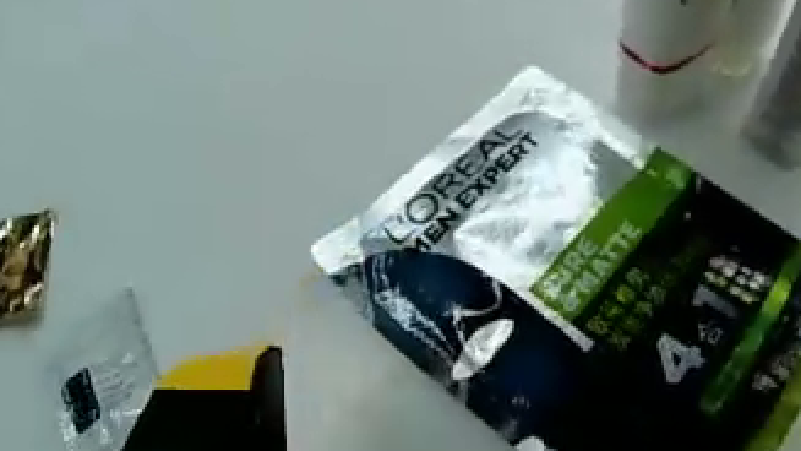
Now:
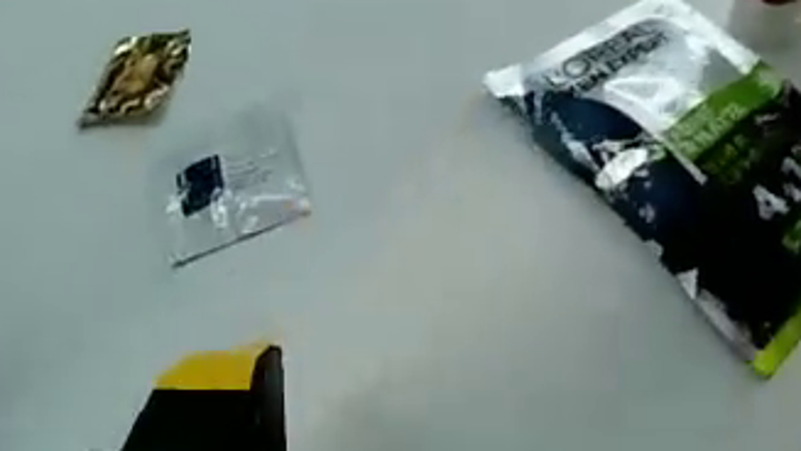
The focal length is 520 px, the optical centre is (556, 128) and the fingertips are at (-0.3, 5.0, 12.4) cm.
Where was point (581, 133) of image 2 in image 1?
[431, 307]
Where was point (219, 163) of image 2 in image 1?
[89, 378]
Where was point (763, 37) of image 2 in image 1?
[660, 109]
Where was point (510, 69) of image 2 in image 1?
[345, 229]
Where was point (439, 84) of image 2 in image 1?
[283, 246]
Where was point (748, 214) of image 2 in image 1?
[651, 380]
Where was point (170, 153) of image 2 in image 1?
[53, 359]
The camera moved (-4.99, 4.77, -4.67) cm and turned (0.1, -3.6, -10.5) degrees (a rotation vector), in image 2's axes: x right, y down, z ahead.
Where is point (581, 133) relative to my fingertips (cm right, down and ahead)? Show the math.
Same point in image 1: (431, 307)
Lens distortion: small
Without the rotation = (431, 307) rotated by (-0.1, 3.6, 10.5) degrees = (435, 283)
Disparity in y = 283 - 133 = 150 px
Pixels from centre = 283 - 128 = 155 px
Depth = (focal length * move down - pixels from centre * move ahead) / disparity = (520 * 4.77 - 155 * (-4.67)) / 150 = (2480.4 - (-723.85)) / 150 = 3204.25 / 150 = 21.4 cm
Right of the camera = (x - centre x) * depth / focal length = (581 - 556) * 21.4 / 520 = 1.0 cm
Down from the camera = (y - centre y) * depth / focal length = (133 - 128) * 21.4 / 520 = 0.2 cm
From the fingertips = (right, down, depth) - fingertips = (1.0, 0.2, 21.4) - (-0.3, 5.0, 12.4) = (1.3, -4.8, 9.0) cm
Between the fingers? no
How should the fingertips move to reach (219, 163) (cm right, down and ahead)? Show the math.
Same point in image 1: (89, 378)
Lens distortion: too large to triangulate
Depth ≈ 18.0 cm
Right of the camera ≈ -13.8 cm
Down from the camera ≈ 1.4 cm
From the fingertips = (right, down, depth) - fingertips = (-13.8, 1.4, 18.0) - (-0.3, 5.0, 12.4) = (-13.5, -3.6, 5.6) cm
Between the fingers? no
